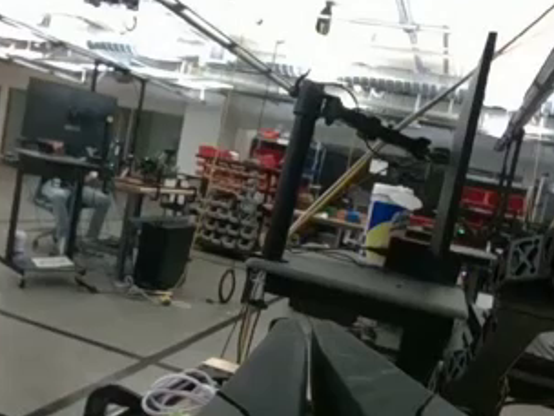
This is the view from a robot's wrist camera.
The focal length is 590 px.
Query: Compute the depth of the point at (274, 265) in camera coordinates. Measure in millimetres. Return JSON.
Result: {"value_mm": 1213}
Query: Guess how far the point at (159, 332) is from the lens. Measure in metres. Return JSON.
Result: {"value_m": 3.091}
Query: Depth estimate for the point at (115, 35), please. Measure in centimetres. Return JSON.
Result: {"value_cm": 512.5}
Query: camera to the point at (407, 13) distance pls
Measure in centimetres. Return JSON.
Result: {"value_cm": 470.3}
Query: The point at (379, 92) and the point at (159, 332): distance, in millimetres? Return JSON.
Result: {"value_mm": 2901}
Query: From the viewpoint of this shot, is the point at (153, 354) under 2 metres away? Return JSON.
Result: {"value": false}
